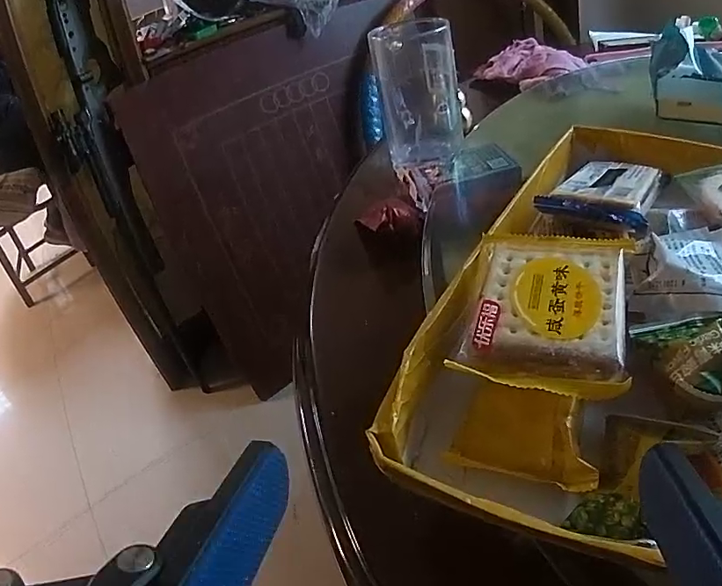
- Depth-wise, the square cracker pack at column 548, row 314 or the dark cabinet at column 242, row 166: which comes first?
- The square cracker pack.
- For the spot at pixel column 177, row 426 and the spot at pixel column 448, row 279, which is farther from the camera?
- The spot at pixel column 177, row 426.
- Looking at this photo, what's the depth of the spot at pixel column 616, row 425?
- 0.206 metres.
- Would you say the spot at pixel column 18, row 280 sits under 1 metre away from the camera?
- No.
- Based on this photo, what's the distance between the spot at pixel column 616, row 425 and the dark cabinet at column 242, row 166?
- 1.164 metres.
